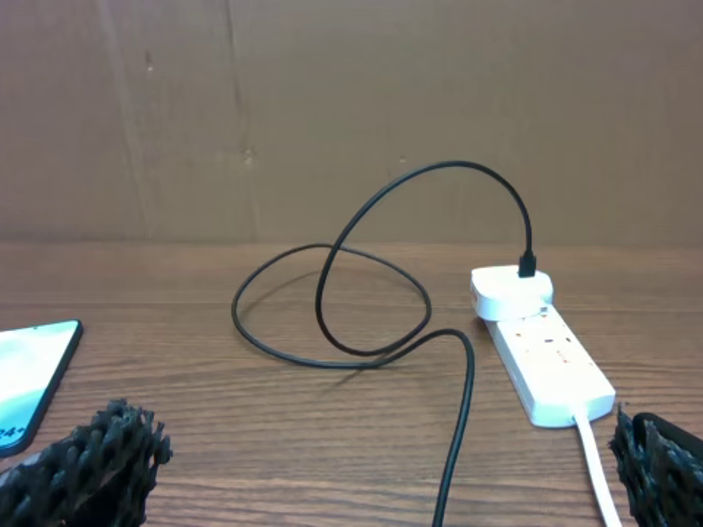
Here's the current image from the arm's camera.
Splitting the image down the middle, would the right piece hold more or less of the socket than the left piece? More
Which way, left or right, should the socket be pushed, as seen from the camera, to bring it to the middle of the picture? Left
